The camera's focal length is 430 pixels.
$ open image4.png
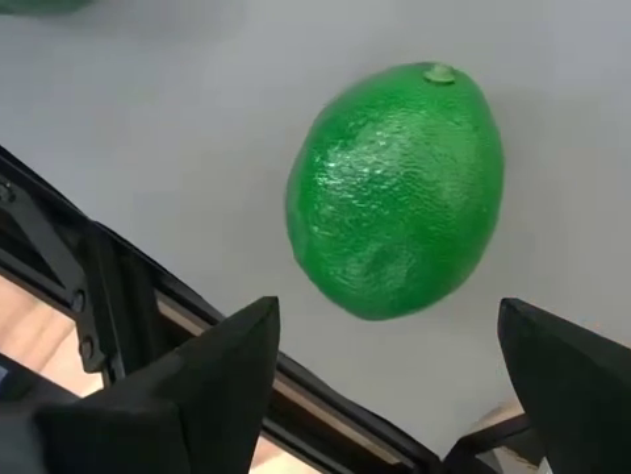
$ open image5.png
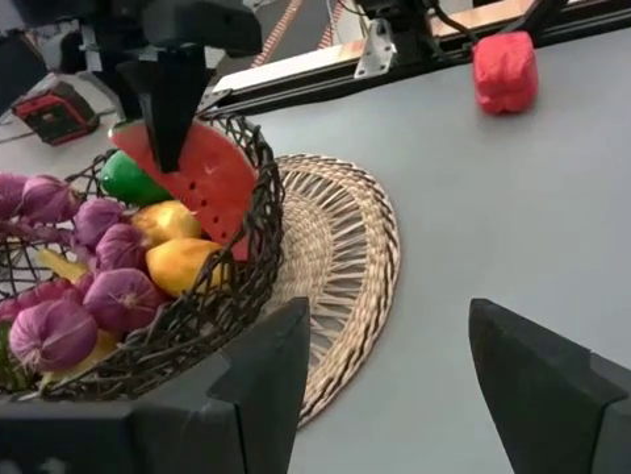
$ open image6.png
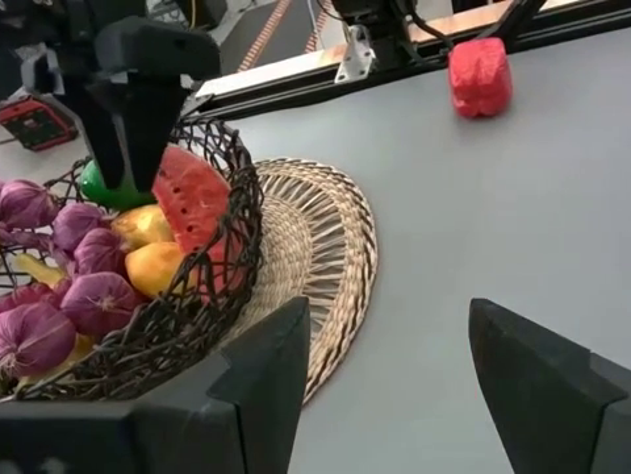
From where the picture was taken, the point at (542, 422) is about 0.069 m away.
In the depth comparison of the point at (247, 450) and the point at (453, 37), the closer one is the point at (247, 450).
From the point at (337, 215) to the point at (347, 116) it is 0.185 m.
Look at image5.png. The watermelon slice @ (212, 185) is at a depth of 0.347 m.
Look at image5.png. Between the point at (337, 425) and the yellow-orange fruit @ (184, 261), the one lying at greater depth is the yellow-orange fruit @ (184, 261).
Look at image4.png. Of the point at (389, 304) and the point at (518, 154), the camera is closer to the point at (389, 304).
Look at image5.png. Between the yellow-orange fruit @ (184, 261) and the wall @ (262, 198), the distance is 0.089 m.
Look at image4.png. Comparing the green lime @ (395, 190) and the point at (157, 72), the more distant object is the point at (157, 72).
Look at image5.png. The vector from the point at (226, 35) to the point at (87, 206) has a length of 0.245 m.
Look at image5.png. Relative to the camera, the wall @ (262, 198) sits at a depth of 0.347 m.
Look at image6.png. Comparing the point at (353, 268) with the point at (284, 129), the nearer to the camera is the point at (353, 268).
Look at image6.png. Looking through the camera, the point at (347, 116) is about 0.559 m away.
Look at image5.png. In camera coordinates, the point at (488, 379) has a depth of 0.090 m.
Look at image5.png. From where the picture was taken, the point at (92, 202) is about 0.416 m away.
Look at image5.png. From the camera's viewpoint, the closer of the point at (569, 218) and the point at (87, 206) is the point at (569, 218).
